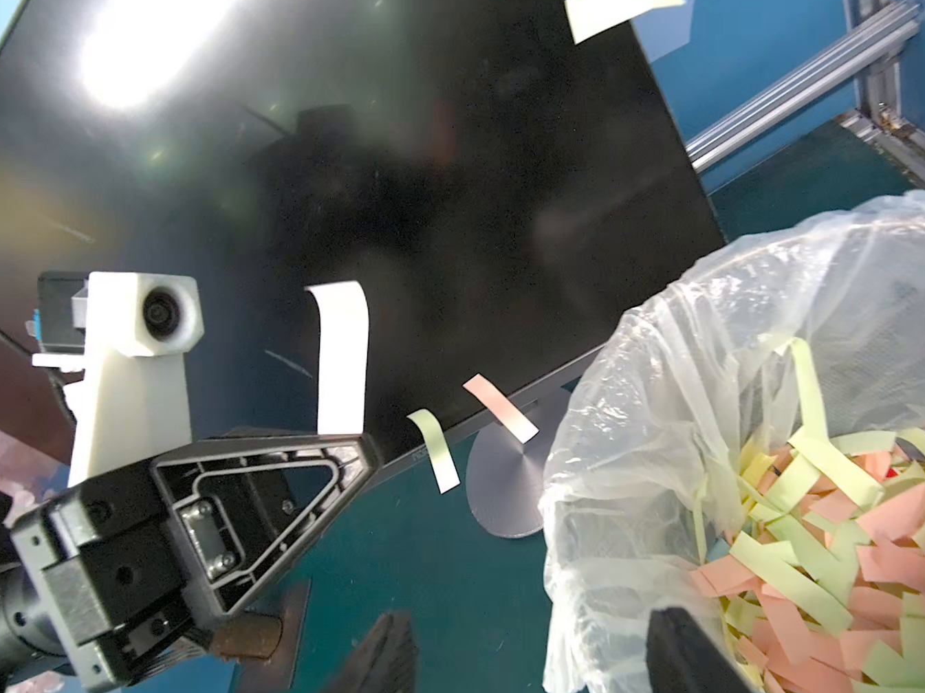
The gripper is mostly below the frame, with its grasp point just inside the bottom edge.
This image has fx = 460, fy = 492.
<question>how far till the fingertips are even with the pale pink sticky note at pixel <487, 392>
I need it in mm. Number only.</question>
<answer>286</answer>
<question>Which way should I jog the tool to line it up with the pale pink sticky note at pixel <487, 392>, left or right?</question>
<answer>left</answer>
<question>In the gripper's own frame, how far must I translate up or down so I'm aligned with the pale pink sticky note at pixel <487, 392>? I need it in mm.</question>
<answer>96 down</answer>
